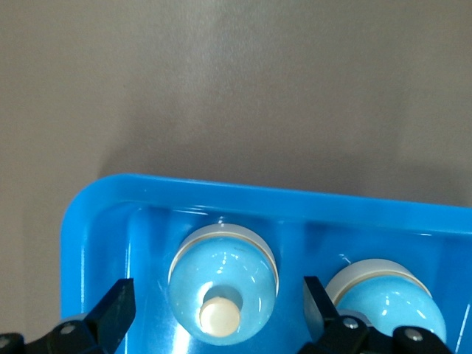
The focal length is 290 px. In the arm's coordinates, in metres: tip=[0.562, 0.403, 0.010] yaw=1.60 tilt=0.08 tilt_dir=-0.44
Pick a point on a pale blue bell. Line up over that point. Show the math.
Pale blue bell: pixel (223, 276)
Spot straight below the gripper: (218, 282)
Error right in the picture ~ 0.006 m
Error up in the picture ~ 0.019 m
Picture right, in the arm's axes = (cos(yaw), sin(yaw)) = (cos(1.60), sin(1.60)) = (-0.029, 1.000)
Picture up, in the arm's axes = (-sin(yaw), cos(yaw)) = (-1.000, -0.029)
Move = error right * picture right + error up * picture up = 0.006 * (-0.029, 1.000) + 0.019 * (-1.000, -0.029) = (-0.019, 0.005) m
Goal = tip + move = (0.562, 0.403) + (-0.019, 0.005) = (0.543, 0.408) m
Length of the move = sqrt((-0.019)**2 + 0.005**2) = 0.01965 m
Lined up before the move (within 0.02 m)? 0.01965 < 0.02, so yes
